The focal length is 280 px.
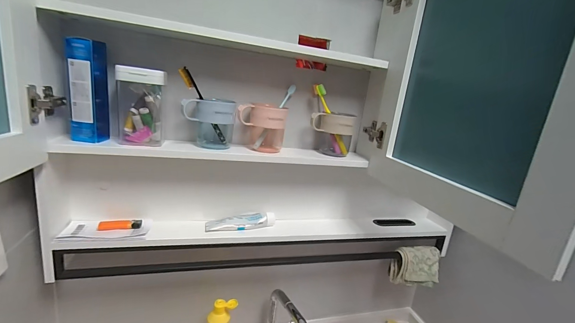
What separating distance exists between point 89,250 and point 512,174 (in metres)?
0.753

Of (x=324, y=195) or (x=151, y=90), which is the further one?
(x=324, y=195)

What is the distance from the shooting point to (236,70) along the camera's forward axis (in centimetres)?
69.3

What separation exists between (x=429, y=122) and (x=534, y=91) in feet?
0.819

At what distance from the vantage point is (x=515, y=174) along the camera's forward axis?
36.7 cm

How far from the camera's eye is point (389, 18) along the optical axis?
0.650 m

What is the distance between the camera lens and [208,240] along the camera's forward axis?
63.5 centimetres

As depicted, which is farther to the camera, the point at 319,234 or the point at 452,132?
the point at 319,234

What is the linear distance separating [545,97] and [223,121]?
20.35 inches

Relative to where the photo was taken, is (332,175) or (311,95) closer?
(311,95)

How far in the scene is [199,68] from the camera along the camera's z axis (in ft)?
2.214

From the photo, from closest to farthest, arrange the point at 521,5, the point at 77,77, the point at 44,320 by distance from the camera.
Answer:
the point at 521,5
the point at 77,77
the point at 44,320

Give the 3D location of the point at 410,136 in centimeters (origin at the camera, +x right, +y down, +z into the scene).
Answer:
(29.4, -5.9, 66.2)

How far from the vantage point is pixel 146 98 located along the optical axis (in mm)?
539

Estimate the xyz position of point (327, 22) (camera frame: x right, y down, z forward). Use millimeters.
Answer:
(98, -337, 672)

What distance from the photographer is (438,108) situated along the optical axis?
57.9 cm

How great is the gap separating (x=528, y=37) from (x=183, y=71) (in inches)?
21.67

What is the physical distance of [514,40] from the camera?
410mm

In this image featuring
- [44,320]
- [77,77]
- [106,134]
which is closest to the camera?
[77,77]

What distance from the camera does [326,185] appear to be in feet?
2.809

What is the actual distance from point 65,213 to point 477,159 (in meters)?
0.800

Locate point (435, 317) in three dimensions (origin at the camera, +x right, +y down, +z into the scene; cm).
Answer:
(47.1, 49.5, 88.0)

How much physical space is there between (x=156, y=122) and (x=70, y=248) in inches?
11.71
